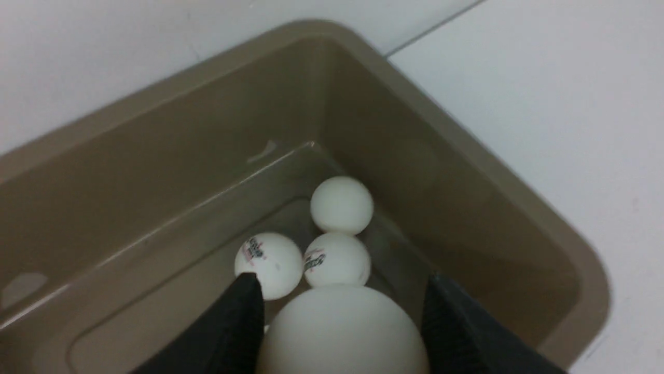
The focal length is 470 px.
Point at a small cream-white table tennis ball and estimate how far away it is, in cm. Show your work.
Pixel: (342, 331)
Edges: (268, 329), (417, 329)
Apparent size = 417 - 268 = 149 px
True size ~ 3.3 cm
Depth = focal length * true size / apparent size = 470 * 3.3 / 149 = 10.4 cm
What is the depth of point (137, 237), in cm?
29.5
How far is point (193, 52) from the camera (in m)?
0.25
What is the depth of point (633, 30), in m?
0.47
